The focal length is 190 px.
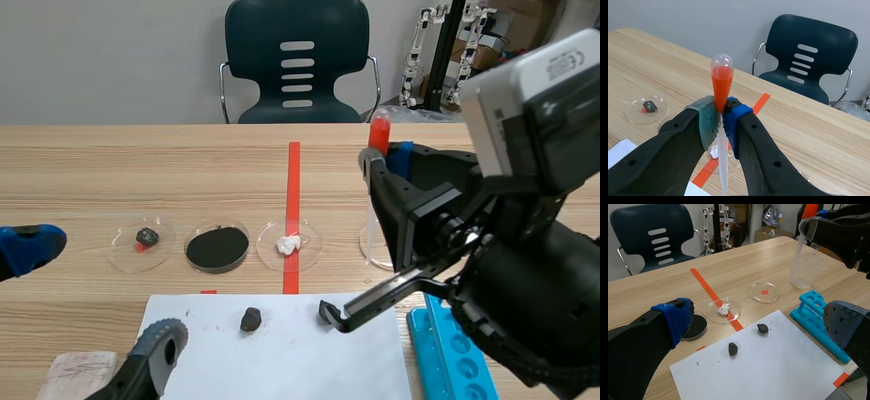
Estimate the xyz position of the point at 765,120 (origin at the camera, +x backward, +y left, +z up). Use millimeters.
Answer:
(-462, -65, -55)

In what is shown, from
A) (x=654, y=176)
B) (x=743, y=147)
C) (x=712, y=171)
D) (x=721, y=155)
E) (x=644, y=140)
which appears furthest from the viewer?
(x=644, y=140)

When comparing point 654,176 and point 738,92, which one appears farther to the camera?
point 738,92

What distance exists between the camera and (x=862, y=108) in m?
1.533

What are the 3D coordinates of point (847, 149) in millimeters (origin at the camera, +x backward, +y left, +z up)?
(-421, -244, -116)

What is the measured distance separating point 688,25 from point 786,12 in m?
0.543

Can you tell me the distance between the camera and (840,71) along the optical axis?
97.9cm

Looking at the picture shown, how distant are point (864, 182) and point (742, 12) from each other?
936mm

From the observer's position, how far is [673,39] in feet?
3.641

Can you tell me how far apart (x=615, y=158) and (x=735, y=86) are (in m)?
0.336

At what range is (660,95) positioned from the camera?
0.485 metres

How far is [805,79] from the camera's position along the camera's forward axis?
114.2 centimetres

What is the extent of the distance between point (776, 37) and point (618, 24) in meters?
0.856

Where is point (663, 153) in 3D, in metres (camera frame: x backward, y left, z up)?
(-0.064, 0.025, -0.019)

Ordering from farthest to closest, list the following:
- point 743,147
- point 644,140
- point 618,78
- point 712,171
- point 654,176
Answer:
point 618,78 → point 644,140 → point 712,171 → point 743,147 → point 654,176

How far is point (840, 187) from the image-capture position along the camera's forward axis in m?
0.348

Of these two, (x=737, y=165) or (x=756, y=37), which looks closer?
(x=737, y=165)

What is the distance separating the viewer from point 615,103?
17.44 inches

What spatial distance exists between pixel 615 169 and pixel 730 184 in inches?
11.98

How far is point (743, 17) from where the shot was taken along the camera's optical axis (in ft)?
3.405

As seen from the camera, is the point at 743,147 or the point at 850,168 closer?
the point at 743,147

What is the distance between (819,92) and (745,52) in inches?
19.85

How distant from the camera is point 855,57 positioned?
1.330 meters
